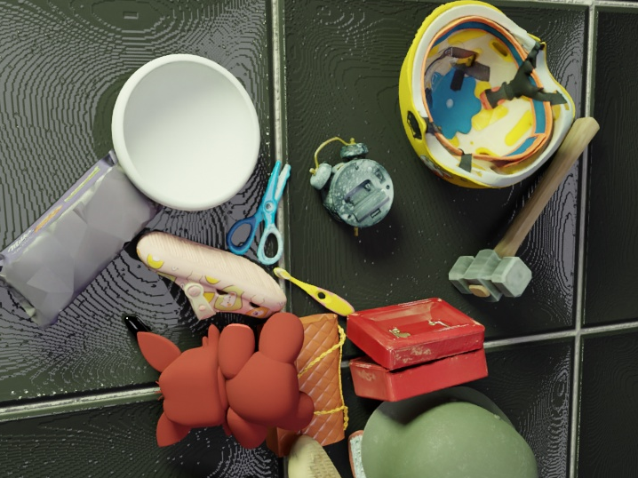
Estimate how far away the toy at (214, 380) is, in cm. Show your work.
Opposite edges: (156, 427), (314, 404)
Actual span across the view ≈ 19.5 cm
Span in the image = sqrt((314 - 156)^2 + (427 - 404)^2) = 160 px
Focal length ≈ 820 px
Depth = focal length * actual span / span in the image = 820 * 19.5 / 160 = 99.9 cm
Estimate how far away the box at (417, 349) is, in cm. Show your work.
Opposite edges: (349, 366), (487, 366)
Actual span across the view ≈ 18.6 cm
Span in the image = 487 - 349 = 138 px
Depth = focal length * actual span / span in the image = 820 * 18.6 / 138 = 110.5 cm
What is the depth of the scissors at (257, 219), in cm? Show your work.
Opposite edges: (279, 160), (242, 256)
Actual span across the view ≈ 13.1 cm
Span in the image = sqrt((279 - 242)^2 + (256 - 160)^2) = 103 px
Depth = focal length * actual span / span in the image = 820 * 13.1 / 103 = 104.3 cm
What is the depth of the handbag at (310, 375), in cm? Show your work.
Opposite edges: (325, 313), (285, 456)
Actual span across the view ≈ 19.8 cm
Span in the image = sqrt((325 - 285)^2 + (456 - 313)^2) = 148 px
Depth = focal length * actual span / span in the image = 820 * 19.8 / 148 = 109.7 cm
